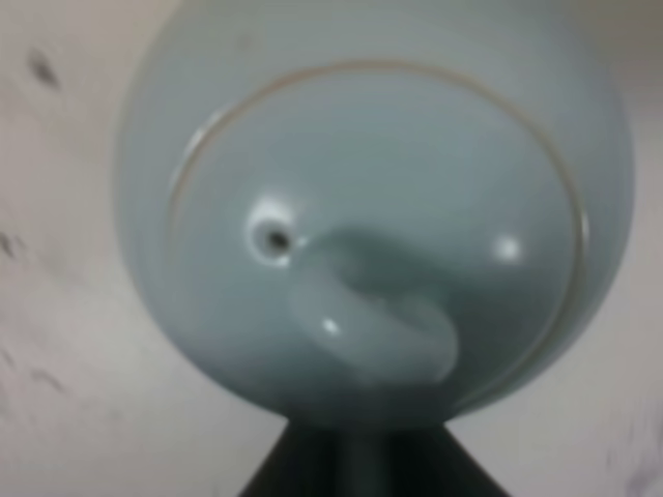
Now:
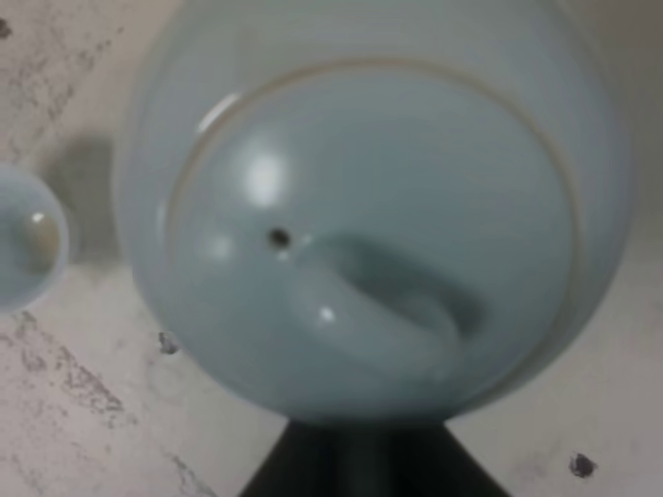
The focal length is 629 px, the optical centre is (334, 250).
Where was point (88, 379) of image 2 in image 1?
out of view
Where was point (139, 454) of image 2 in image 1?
out of view
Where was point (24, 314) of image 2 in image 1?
out of view
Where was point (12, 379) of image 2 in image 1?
out of view
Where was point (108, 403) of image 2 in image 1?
out of view
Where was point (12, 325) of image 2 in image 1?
out of view
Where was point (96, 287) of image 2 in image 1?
out of view
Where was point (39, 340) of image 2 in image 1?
out of view
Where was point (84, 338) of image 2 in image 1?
out of view
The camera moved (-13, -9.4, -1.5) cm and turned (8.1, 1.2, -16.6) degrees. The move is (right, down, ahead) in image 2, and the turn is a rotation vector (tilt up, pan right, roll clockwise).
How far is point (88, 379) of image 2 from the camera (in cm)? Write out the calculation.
Same point in image 1: out of view, so can't triangulate
Depth by eye ≈ 27.9 cm
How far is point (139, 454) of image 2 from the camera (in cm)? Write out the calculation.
Same point in image 1: out of view, so can't triangulate
Depth by eye ≈ 27.9 cm
